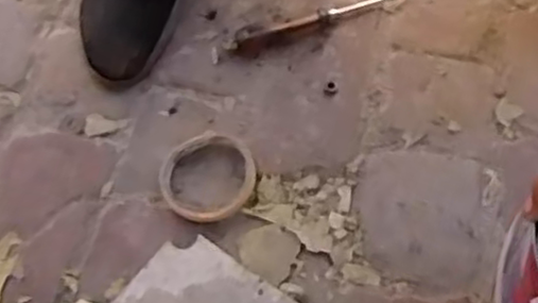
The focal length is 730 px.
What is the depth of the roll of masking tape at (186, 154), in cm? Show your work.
Edge pixels: (158, 178), (257, 178)
Actual size: about 9.6 cm
Apparent size = 257 - 158 = 99 px
Depth = focal length * actual size / apparent size = 730 * 9.6 / 99 = 70.8 cm
